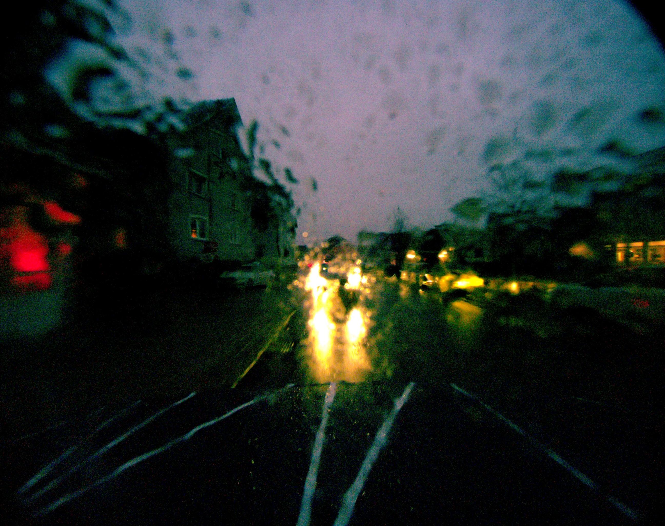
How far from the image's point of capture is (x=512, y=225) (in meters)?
8.40

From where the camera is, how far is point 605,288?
16.5 feet

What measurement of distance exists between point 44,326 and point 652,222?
3356cm

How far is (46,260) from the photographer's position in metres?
4.81

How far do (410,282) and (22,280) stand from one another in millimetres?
16977

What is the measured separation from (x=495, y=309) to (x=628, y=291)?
3.51 m

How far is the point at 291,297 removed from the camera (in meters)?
11.4

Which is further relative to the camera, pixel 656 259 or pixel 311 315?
pixel 656 259

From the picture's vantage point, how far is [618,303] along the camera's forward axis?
15.7ft

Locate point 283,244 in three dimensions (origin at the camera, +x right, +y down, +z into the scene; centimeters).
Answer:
(-535, -229, 2509)

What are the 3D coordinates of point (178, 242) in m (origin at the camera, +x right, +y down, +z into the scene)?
(-7.23, -1.09, 10.86)

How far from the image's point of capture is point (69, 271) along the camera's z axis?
5.21 metres

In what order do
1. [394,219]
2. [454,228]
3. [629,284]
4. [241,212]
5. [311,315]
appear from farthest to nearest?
1. [454,228]
2. [394,219]
3. [241,212]
4. [311,315]
5. [629,284]

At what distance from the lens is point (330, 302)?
10403 mm

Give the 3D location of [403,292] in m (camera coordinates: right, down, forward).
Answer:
(3.85, 1.50, 12.87)

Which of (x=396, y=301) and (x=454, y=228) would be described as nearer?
(x=396, y=301)

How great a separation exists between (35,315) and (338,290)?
8.22m

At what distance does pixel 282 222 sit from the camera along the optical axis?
80.5 ft

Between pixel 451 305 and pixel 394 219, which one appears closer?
pixel 451 305

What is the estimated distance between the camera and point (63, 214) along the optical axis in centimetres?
508

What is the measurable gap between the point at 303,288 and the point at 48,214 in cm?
1166

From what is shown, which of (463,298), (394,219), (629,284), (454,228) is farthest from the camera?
(454,228)

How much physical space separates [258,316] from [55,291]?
4.39m
